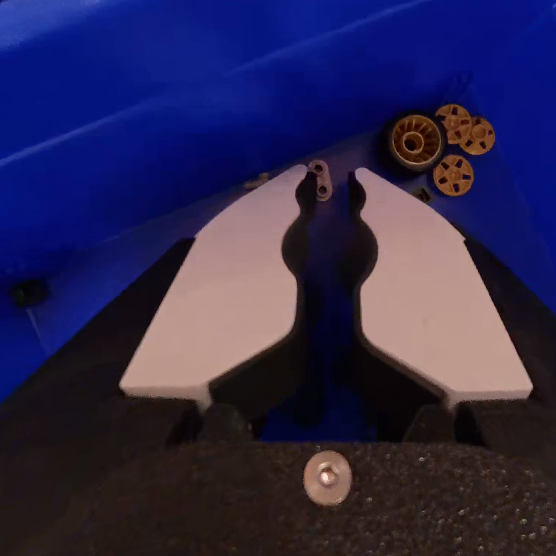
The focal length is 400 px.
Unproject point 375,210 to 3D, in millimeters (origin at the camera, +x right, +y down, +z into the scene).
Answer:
(26, -18, 100)

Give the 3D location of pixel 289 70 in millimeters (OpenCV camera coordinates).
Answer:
(3, -45, 79)

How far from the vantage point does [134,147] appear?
0.090m

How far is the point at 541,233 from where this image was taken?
0.457 ft

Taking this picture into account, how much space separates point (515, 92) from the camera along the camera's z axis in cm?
11.7

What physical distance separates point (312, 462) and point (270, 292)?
34mm

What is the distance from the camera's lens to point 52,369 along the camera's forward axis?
0.075m

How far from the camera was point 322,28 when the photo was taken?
0.068 m

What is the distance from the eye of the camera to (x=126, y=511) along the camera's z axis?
0.055 metres

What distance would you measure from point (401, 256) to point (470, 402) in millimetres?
34

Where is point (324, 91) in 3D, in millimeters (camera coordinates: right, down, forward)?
(12, -48, 95)

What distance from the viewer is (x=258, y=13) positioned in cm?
5.8

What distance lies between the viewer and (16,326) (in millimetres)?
152

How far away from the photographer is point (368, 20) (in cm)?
6.9
